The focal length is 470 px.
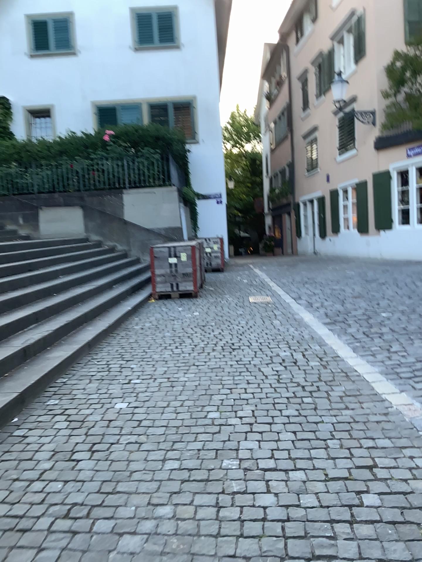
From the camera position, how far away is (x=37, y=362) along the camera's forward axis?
409 cm

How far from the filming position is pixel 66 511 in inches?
84.5

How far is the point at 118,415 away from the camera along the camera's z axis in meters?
3.23

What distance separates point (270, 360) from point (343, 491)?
2.23 meters

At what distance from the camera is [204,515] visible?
2.07 m

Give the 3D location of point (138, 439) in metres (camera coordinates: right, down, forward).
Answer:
(-0.44, 1.00, 2.84)

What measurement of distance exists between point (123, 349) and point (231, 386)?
160cm

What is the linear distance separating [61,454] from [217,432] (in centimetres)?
93

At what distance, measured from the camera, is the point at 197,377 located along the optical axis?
3.99m

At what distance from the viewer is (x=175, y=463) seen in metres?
2.53

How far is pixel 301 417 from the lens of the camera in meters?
3.07

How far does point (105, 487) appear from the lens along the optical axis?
233cm

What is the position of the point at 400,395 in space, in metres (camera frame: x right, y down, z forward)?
(1.36, 0.86, 3.34)

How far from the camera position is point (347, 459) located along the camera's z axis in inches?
98.3

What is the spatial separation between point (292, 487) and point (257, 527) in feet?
1.10

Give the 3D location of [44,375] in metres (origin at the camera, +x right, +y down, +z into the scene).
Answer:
(-1.40, 0.85, 3.93)
